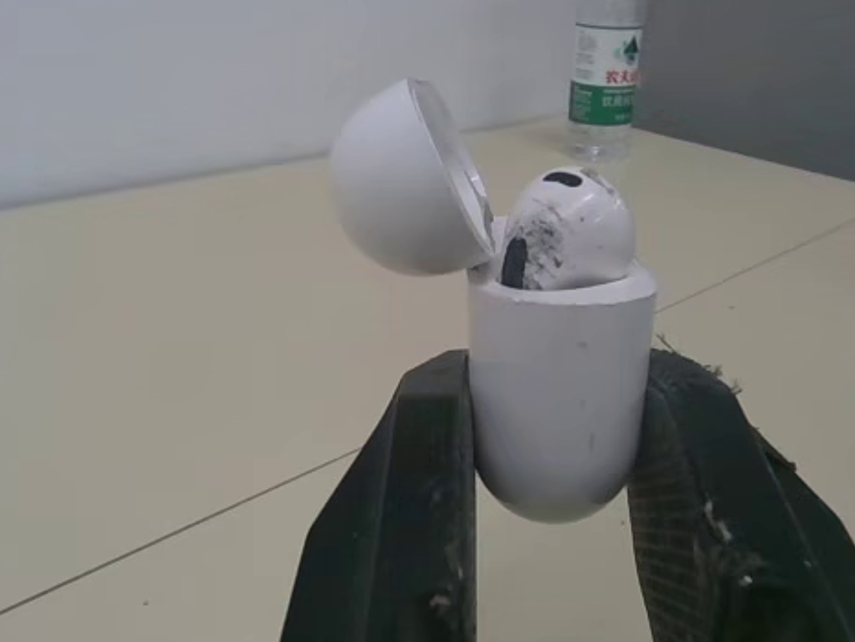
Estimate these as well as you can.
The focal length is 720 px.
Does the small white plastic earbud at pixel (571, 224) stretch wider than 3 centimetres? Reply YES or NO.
NO.
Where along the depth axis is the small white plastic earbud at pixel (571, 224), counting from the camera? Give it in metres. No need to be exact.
0.07
